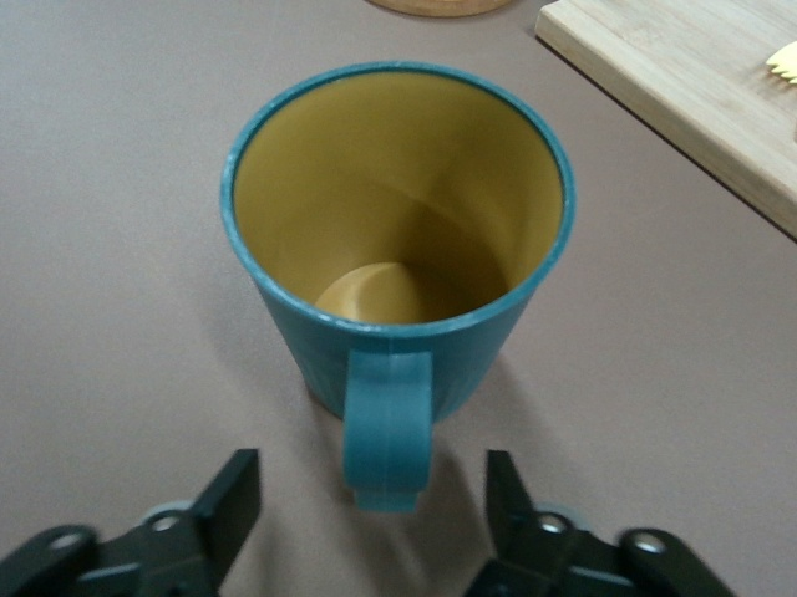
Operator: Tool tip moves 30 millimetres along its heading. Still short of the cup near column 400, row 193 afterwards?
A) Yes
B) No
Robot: B) No
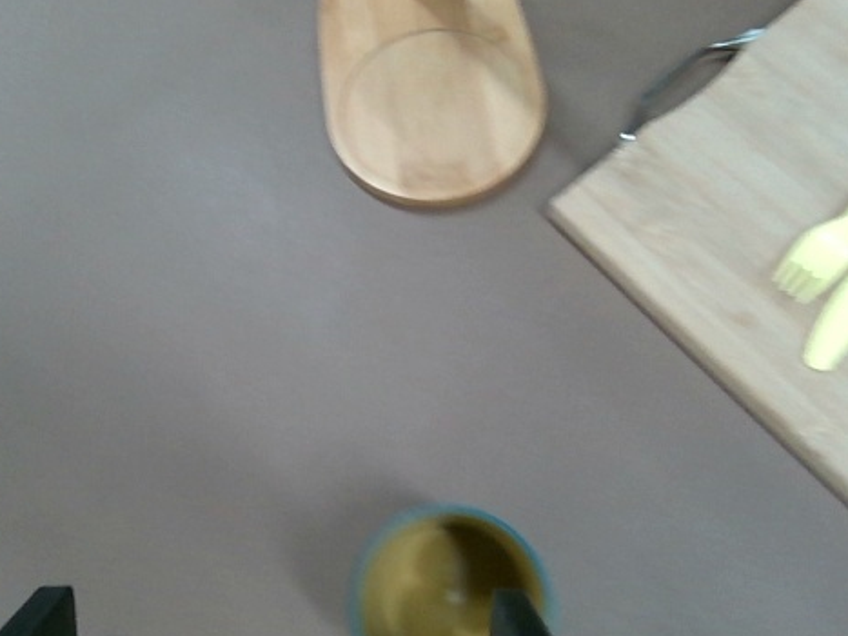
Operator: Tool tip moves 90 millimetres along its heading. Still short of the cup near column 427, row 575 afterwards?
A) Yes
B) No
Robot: A) Yes
